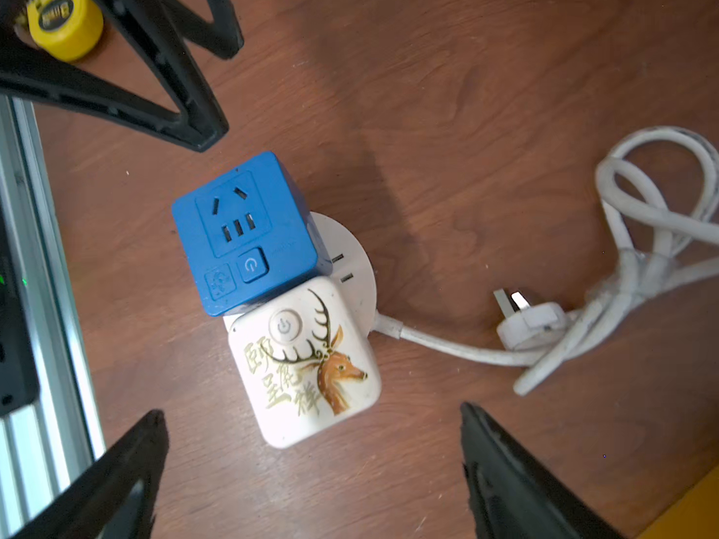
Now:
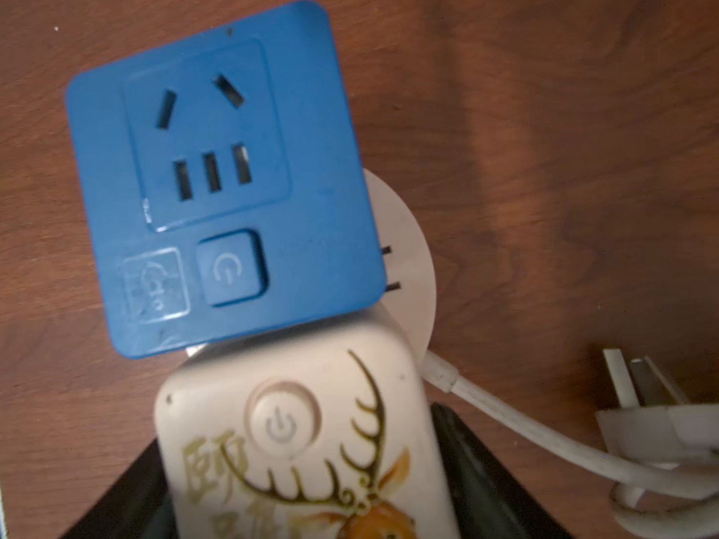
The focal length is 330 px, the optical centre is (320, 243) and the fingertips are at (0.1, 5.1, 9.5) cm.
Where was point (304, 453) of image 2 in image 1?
[296, 339]
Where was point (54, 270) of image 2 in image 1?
[140, 322]
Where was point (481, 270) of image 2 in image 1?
[409, 259]
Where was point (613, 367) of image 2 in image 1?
[500, 300]
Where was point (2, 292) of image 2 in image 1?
[107, 345]
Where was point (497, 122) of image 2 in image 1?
[398, 169]
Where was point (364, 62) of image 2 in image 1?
[314, 153]
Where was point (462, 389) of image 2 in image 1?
[407, 333]
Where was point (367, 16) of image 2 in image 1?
[310, 127]
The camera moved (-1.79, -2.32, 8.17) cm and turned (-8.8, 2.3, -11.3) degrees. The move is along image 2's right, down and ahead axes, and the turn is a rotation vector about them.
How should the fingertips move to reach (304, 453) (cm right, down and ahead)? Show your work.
Match in image 1: (296, 339)
Lens distortion: small
With the camera's turn undone = (296, 339) rotated by (8.8, -2.3, 11.3) degrees = (271, 279)
Parallax in y = 279 - 453 = -174 px
Pixels from centre = 279 - 243 = 36 px
Depth = (focal length * move down - pixels from centre * move ahead) / parallax = (330 * (-2.32) - 36 * 8.17) / (-174) = (-765.6 - 294.12) / (-174) = -1059.72 / (-174) = 6.1 cm
Right of the camera ~ -0.3 cm
Down from the camera ~ 3.6 cm
Offset = (right, down, depth) - fingertips = (-0.3, 3.6, 6.1) - (0.1, 5.1, 9.5) = (-0.4, -1.5, -3.4) cm
Between the fingers? no
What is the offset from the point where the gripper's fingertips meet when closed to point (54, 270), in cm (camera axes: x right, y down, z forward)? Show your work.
Match in image 1: (140, 322)
Lens distortion: small
With the camera's turn undone = (140, 322) rotated by (8.8, -2.3, 11.3) degrees = (118, 233)
Parallax in x = 118 - 54 = 64 px
Pixels from centre = 118 - 320 = -202 px
Depth = (focal length * move right - pixels from centre * move ahead) / parallax = (330 * (-1.79) - (-202) * 8.17) / 64 = (-590.7 - (-1650.34)) / 64 = 1059.64 / 64 = 16.6 cm
Right of the camera = (x - centre x) * depth / focal length = (54 - 320) * 16.6 / 330 = -13.4 cm
Down from the camera = (y - centre y) * depth / focal length = (270 - 243) * 16.6 / 330 = 1.4 cm
Offset = (right, down, depth) - fingertips = (-13.4, 1.4, 16.6) - (0.1, 5.1, 9.5) = (-13.5, -3.7, 7.1) cm
Between the fingers? no
